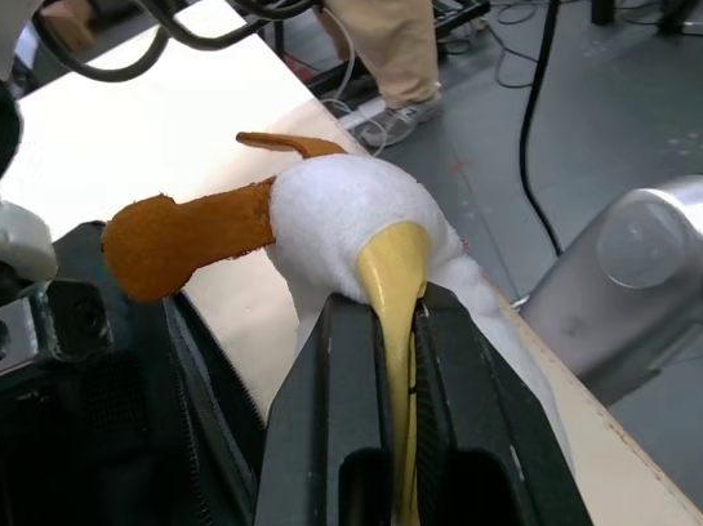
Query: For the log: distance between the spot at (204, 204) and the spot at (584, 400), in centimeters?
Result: 16.3
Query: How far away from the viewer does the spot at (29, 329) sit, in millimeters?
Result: 99
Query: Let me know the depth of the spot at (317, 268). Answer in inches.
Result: 3.5
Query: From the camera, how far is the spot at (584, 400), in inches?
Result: 7.8
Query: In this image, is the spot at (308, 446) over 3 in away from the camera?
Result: Nope
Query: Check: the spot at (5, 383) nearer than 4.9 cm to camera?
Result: Nope
